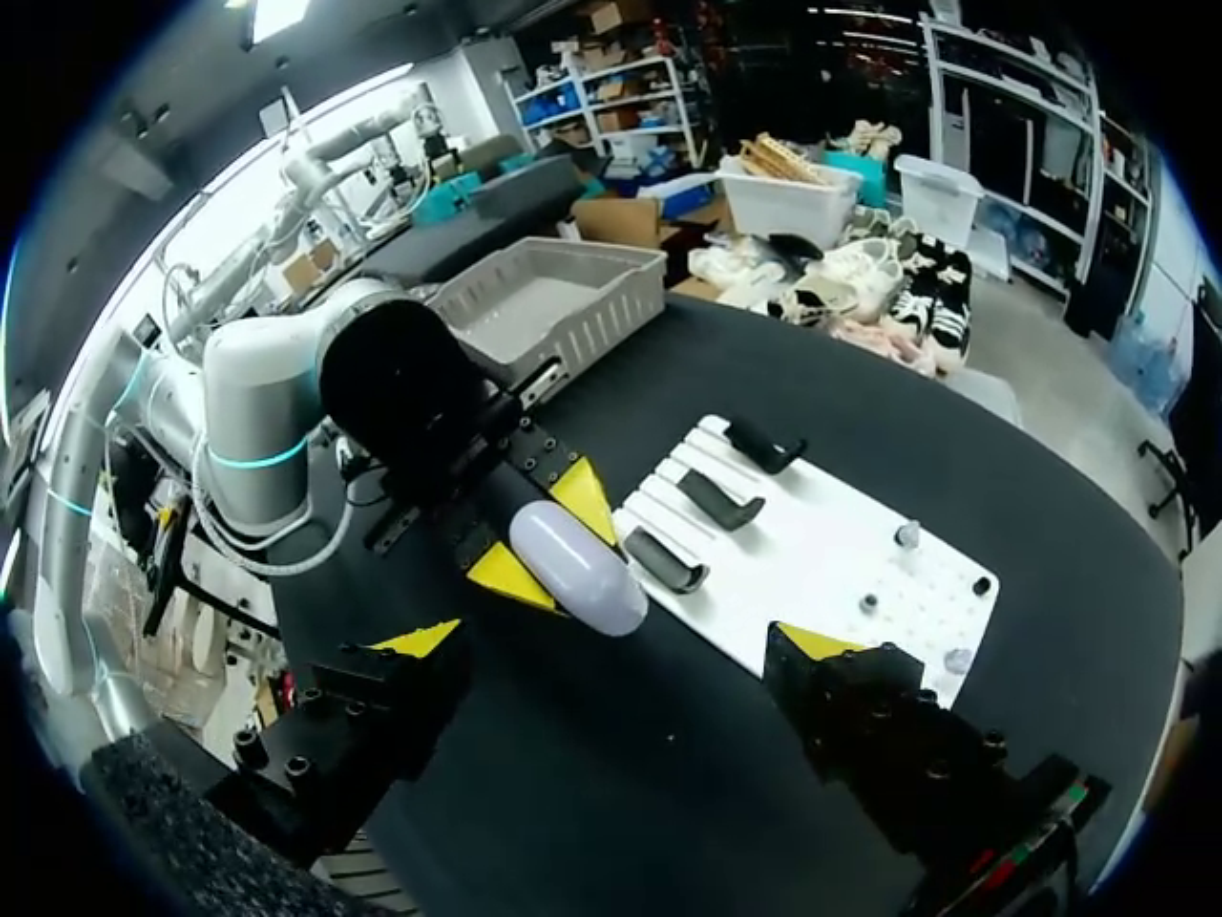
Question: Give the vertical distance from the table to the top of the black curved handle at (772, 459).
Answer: About 35mm

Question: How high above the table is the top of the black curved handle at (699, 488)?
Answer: About 38mm

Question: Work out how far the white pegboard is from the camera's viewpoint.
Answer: About 258mm

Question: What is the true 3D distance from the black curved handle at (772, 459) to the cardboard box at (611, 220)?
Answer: About 1487mm

